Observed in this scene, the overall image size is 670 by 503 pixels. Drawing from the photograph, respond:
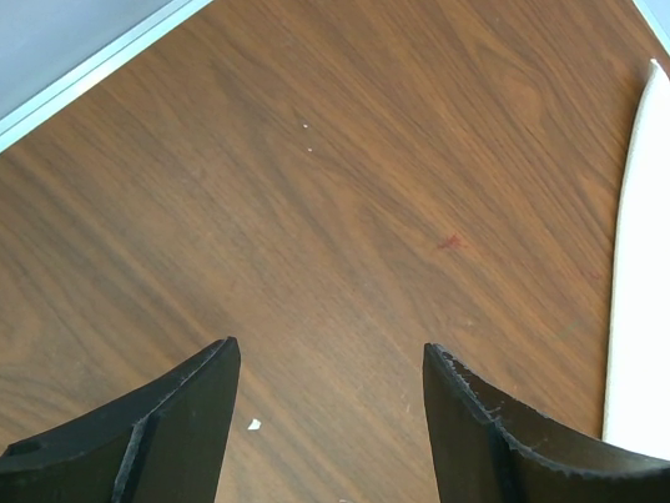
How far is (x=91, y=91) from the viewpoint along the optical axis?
0.306 m

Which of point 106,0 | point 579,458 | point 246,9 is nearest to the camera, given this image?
point 579,458

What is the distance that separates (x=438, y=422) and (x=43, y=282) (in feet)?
0.854

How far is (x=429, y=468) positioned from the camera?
0.342 meters

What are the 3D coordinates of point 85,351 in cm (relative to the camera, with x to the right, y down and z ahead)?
(-14.8, 5.9, 29.1)

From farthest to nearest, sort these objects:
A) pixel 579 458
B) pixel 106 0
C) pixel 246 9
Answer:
pixel 246 9, pixel 106 0, pixel 579 458

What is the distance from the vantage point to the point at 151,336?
11.88 inches

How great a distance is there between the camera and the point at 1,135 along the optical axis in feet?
0.960

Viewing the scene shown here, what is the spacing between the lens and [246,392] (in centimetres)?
31.3

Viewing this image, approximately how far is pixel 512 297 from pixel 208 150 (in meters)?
0.247

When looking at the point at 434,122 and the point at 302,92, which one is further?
the point at 434,122

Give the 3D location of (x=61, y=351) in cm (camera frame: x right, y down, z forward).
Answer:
(-16.0, 5.9, 28.8)

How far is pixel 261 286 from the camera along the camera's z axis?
32.2cm

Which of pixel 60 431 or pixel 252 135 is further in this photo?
pixel 252 135

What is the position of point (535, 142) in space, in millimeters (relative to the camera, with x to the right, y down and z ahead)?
(164, -88, 391)

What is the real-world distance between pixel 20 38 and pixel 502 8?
13.39 inches

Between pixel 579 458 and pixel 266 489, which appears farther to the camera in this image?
pixel 266 489

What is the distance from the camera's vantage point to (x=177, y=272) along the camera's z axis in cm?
30.9

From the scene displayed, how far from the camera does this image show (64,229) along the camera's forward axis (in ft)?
0.966

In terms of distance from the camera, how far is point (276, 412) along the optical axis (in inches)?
12.48

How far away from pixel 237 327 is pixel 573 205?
0.287 metres

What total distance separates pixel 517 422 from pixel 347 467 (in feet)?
0.887

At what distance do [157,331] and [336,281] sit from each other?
119 mm
